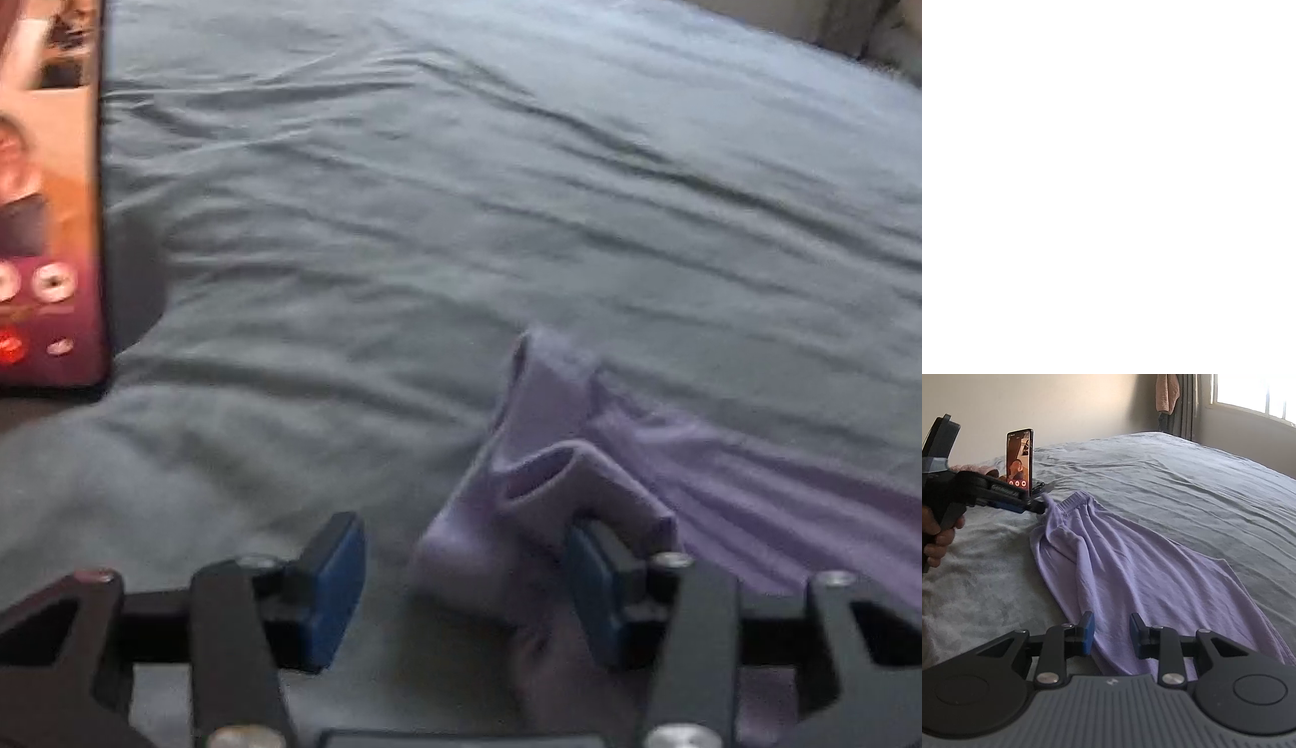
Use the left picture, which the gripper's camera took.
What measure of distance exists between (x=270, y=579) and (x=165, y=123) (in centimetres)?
35.1

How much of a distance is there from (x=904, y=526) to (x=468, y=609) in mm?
161

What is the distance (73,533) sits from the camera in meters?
0.17

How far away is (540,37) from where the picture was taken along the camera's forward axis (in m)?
0.71

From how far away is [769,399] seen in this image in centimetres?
27.7

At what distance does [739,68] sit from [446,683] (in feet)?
2.95

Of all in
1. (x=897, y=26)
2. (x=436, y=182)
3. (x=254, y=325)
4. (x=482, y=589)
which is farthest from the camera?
(x=897, y=26)

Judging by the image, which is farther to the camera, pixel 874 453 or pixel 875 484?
pixel 874 453

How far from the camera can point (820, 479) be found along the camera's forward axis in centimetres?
23.2

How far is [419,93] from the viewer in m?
0.48

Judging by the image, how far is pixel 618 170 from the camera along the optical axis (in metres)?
0.44

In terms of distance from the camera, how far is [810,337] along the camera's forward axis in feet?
1.06

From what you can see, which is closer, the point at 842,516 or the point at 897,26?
the point at 842,516

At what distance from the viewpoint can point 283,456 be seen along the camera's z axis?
0.20 m

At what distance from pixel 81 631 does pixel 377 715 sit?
8.7 centimetres

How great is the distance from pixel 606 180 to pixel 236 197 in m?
0.21

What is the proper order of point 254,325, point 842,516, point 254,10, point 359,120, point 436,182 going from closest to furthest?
1. point 842,516
2. point 254,325
3. point 436,182
4. point 359,120
5. point 254,10

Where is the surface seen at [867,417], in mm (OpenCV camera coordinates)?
(168, 19, 278)

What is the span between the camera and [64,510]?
6.74 inches

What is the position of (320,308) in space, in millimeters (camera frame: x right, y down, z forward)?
(-50, -24, 264)

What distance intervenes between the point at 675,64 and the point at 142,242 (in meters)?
0.65

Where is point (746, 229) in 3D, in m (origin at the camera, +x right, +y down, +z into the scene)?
(0.165, -0.083, 0.406)

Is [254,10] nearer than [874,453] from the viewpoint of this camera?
No
